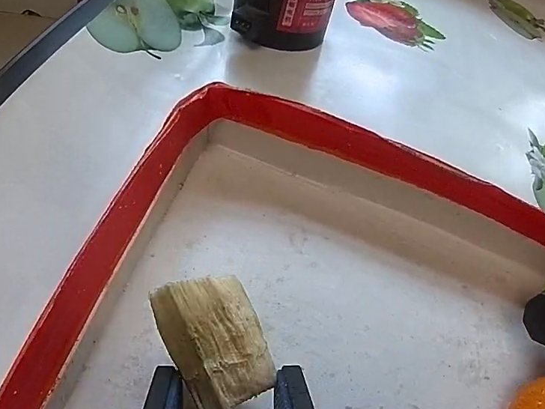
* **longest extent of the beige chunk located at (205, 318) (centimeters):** 3.4
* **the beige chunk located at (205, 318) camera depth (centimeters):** 11.4
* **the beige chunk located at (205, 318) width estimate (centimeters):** 2.4
